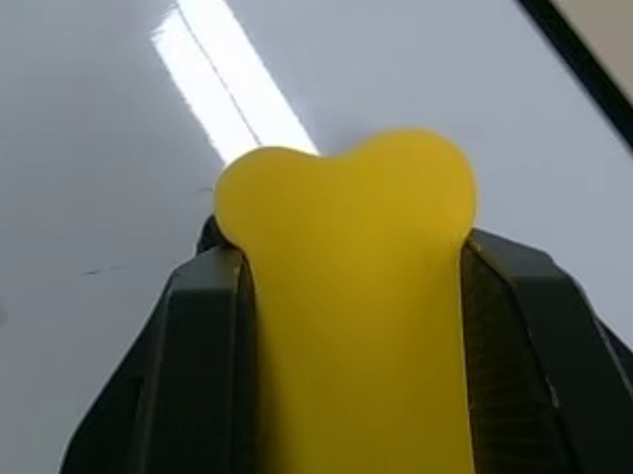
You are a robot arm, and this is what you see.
How far is the point at 498,421 from where the picture was taken?
A: 0.082 m B: 0.171 m
A
does the point at 340,130 exceed 0.32 m in distance from the camera
A: No B: Yes
A
Which is closer to the camera if you compare the point at 107,5 and the point at 563,319?
A: the point at 107,5 B: the point at 563,319
B
Camera-to-point at 120,470 range?
A: 0.114 m B: 0.067 m
B
If I drew a straight line from the point at 498,421 to the point at 120,470, how long would it be?
A: 0.054 m B: 0.037 m C: 0.025 m
B
Range to the point at 351,373?
A: 0.035 m B: 0.057 m C: 0.093 m D: 0.021 m
C
What depth does the camera see the point at 251,207 at?
A: 0.066 m B: 0.097 m
B
